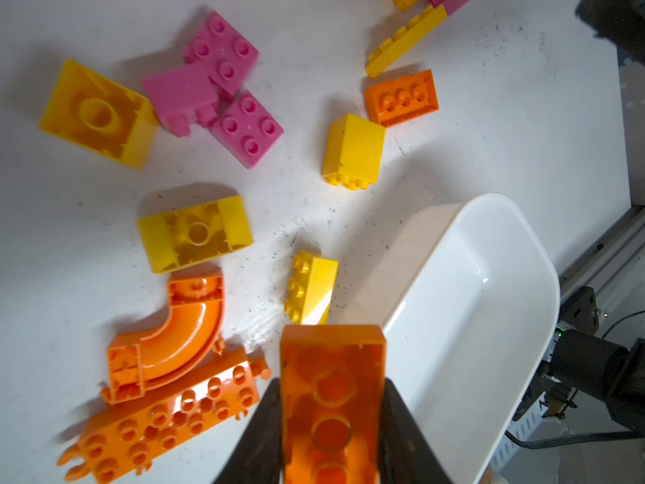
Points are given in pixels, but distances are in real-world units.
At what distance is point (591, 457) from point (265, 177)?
63.3cm

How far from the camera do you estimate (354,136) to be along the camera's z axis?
0.608 ft

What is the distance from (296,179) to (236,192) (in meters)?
0.045

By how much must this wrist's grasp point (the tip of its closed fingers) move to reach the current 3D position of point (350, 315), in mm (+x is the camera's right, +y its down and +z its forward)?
(20, 6, 124)

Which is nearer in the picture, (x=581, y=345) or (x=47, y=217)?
(x=47, y=217)

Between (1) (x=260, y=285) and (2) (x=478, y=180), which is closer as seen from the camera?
(1) (x=260, y=285)

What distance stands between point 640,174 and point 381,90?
0.513m

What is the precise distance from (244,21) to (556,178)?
14.78 inches

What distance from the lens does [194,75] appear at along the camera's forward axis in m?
0.147

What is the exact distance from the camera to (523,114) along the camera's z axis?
0.292m

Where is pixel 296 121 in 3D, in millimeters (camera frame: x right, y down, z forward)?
(-19, -83, 200)

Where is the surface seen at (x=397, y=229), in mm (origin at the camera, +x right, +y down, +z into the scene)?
(68, -11, 245)

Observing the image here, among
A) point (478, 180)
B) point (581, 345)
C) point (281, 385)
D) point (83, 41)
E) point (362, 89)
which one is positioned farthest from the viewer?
point (581, 345)

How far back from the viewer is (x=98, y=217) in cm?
16.3

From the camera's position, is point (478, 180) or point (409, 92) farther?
point (478, 180)

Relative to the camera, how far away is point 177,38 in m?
0.168

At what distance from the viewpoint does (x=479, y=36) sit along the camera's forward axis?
0.842 ft

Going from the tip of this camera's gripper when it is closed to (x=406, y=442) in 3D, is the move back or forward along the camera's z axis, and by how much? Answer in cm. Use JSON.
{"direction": "back", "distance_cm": 2.8}

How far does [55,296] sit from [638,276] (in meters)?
0.726

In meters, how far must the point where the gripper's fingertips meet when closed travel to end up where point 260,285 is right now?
0.121

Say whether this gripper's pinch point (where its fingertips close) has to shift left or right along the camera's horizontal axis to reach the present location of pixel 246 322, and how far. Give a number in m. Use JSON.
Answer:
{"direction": "left", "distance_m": 0.058}

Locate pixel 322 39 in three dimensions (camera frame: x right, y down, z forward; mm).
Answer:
(0, -142, 200)

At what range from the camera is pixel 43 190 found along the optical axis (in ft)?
0.502

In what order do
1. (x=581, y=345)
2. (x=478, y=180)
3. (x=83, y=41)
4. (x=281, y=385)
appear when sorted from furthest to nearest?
1. (x=581, y=345)
2. (x=478, y=180)
3. (x=83, y=41)
4. (x=281, y=385)

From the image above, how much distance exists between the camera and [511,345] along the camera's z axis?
0.255 m

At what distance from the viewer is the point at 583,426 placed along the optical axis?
40.5 cm
